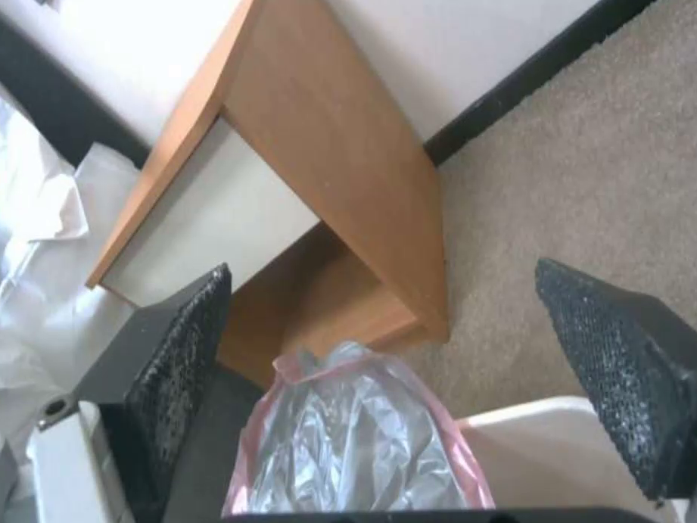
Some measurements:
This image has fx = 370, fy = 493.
Q: Distance of the spot at column 29, row 243 from the lens?
A: 62.2 centimetres
Q: please estimate depth for the spot at column 90, row 138
A: 77.2 centimetres
Q: please estimate depth for the spot at column 433, row 266
A: 64.4 centimetres
Q: Could you estimate how far the spot at column 623, row 35 is from the camera?
A: 60.8 centimetres
Q: What's the range from the camera to the spot at column 53, row 160?
A: 69.0 centimetres
Q: How far does the camera sit from the spot at column 496, row 288?
A: 58.6 centimetres
Q: For this image, determine the depth of the spot at column 566, row 146.
A: 60.4 centimetres
